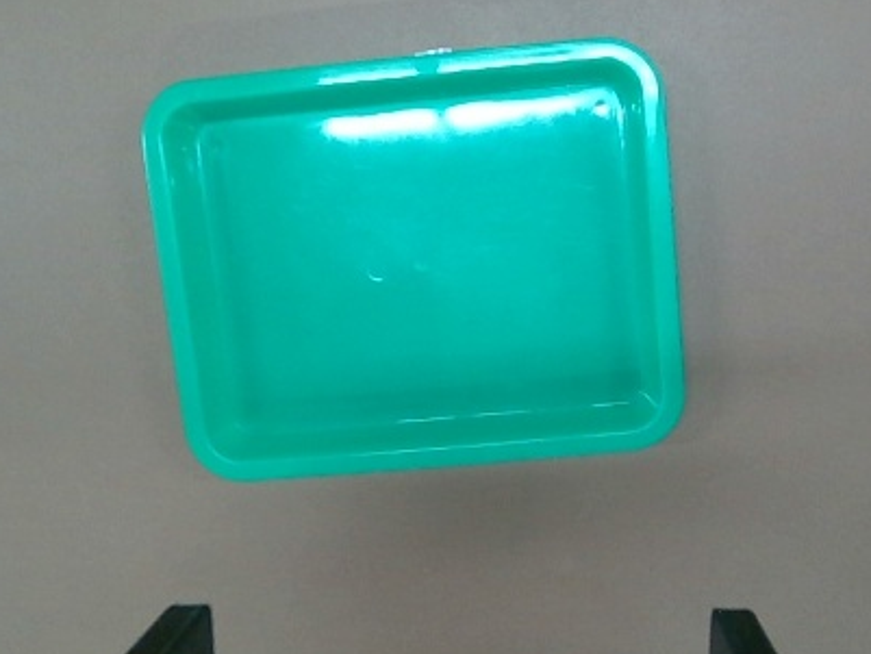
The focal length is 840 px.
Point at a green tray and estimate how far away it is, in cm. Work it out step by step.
Location: (415, 250)
Edge pixels: (162, 281), (671, 240)
Apparent span = sqrt((671 - 162)^2 + (281 - 240)^2) = 511 px
True span: about 32.9 cm
Distance = focal length * true span / apparent span = 840 * 32.9 / 511 = 54.1 cm
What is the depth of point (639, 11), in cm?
54.3
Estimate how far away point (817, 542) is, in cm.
58.9
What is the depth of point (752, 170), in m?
0.555
